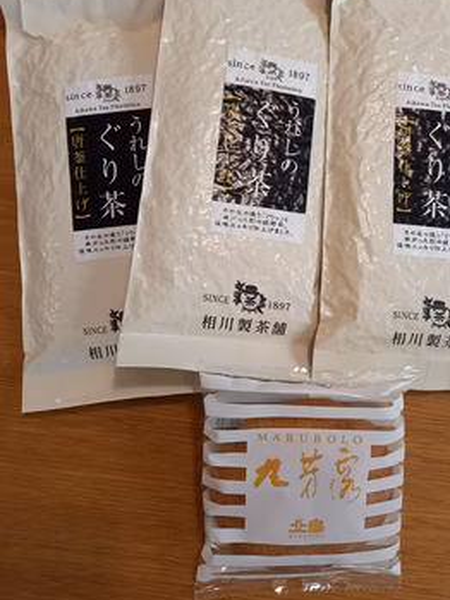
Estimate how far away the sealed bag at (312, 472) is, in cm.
22.7
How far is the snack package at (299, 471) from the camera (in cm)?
22.7
